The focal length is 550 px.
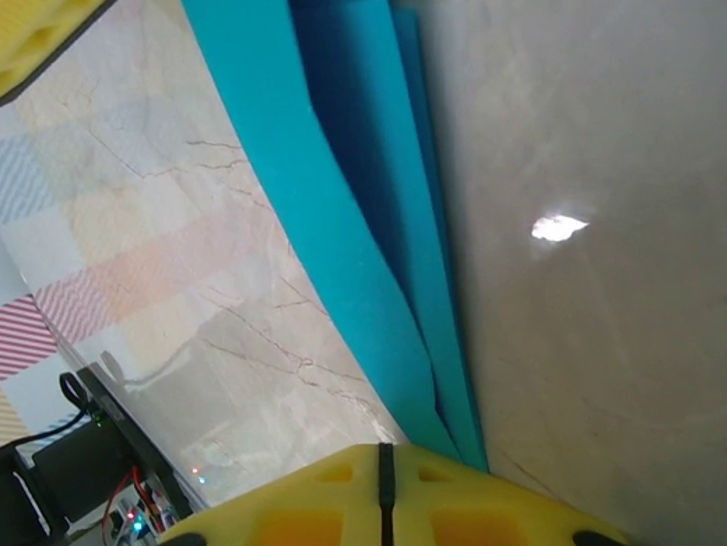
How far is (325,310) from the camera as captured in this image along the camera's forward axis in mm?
93

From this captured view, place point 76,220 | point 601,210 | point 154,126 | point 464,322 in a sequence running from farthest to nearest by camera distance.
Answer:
point 76,220 → point 154,126 → point 464,322 → point 601,210

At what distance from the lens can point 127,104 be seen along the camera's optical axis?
119 millimetres

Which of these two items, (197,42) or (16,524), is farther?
(16,524)

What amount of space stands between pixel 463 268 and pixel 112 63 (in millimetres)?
93

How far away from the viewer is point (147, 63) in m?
0.10

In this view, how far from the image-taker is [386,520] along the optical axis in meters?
0.07

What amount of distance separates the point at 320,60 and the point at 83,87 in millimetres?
103

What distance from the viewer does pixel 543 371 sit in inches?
2.35

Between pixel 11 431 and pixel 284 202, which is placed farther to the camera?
pixel 11 431

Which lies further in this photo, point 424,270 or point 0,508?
point 0,508

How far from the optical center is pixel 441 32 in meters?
0.05

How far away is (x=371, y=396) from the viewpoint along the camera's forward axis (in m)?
0.09

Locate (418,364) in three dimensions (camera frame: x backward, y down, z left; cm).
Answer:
(-7.5, 1.2, -0.8)

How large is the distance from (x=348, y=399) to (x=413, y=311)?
3.8cm

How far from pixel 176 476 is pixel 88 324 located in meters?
0.12

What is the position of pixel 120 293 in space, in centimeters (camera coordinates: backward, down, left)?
(-22.2, 0.8, 9.7)

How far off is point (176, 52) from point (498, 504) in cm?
8.4

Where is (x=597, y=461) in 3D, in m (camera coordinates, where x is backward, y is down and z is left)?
(-0.060, 0.021, -0.026)

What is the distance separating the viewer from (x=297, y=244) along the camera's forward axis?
0.09 metres

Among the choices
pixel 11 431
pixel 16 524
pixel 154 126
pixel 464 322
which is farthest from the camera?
pixel 11 431

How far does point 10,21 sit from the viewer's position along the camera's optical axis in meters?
0.07
